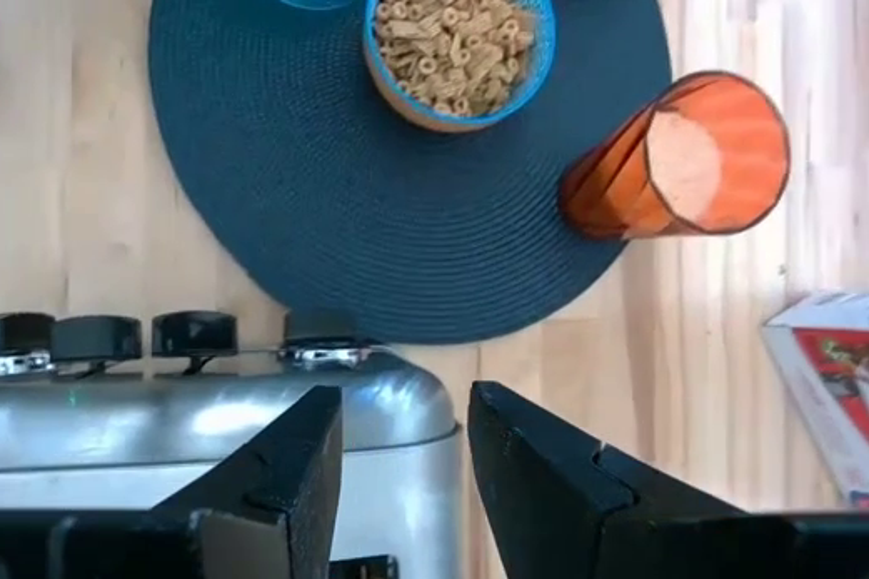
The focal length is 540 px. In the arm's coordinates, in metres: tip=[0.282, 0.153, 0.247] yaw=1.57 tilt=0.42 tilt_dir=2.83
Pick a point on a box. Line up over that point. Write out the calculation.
Box: pixel (829, 336)
Where the gripper would land: (338, 351)
Gap right in the picture ≈ 0.343 m
Gap up in the picture ≈ 0.005 m
Picture right, in the arm's axes = (cos(yaw), sin(yaw)) = (cos(1.57), sin(1.57)) = (0.001, 1.000)
Picture up, in the arm's axes = (-sin(yaw), cos(yaw)) = (-1.000, 0.001)
Move = gap right × picture right + gap up × picture up = 0.343 × (0.001, 1.000) + 0.005 × (-1.000, 0.001) = (-0.005, 0.343) m
Target = tip + move = (0.282, 0.153) + (-0.005, 0.343) = (0.277, 0.496) m
Length of the move = √((-0.005)² + 0.343²) = 0.343 m
Lined up before moving (within 0.02 m)? 0.343 ≥ 0.02, so no
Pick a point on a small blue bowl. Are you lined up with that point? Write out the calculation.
Small blue bowl: pixel (437, 122)
Where the gripper would land: (338, 351)
Gap right in the picture ≈ 0.067 m
Gap up in the picture ≈ 0.140 m
Picture right, in the arm's axes = (cos(yaw), sin(yaw)) = (cos(1.57), sin(1.57)) = (0.001, 1.000)
Picture up, in the arm's axes = (-sin(yaw), cos(yaw)) = (-1.000, 0.001)
Move = gap right × picture right + gap up × picture up = 0.067 × (0.001, 1.000) + 0.140 × (-1.000, 0.001) = (-0.140, 0.067) m
Target = tip + move = (0.282, 0.153) + (-0.140, 0.067) = (0.142, 0.220) m
Length of the move = √((-0.140)² + 0.067²) = 0.155 m
Lined up (within 0.02 m)? 0.155 ≥ 0.02, so no
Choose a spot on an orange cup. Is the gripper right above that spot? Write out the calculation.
Orange cup: pixel (686, 174)
Where the gripper would land: (338, 351)
Gap right in the picture ≈ 0.218 m
Gap up in the picture ≈ 0.106 m
Picture right, in the arm's axes = (cos(yaw), sin(yaw)) = (cos(1.57), sin(1.57)) = (0.001, 1.000)
Picture up, in the arm's axes = (-sin(yaw), cos(yaw)) = (-1.000, 0.001)
Move = gap right × picture right + gap up × picture up = 0.218 × (0.001, 1.000) + 0.106 × (-1.000, 0.001) = (-0.106, 0.218) m
Target = tip + move = (0.282, 0.153) + (-0.106, 0.218) = (0.176, 0.371) m
Length of the move = √((-0.106)² + 0.218²) = 0.242 m
Lined up (within 0.02 m)? 0.242 ≥ 0.02, so no
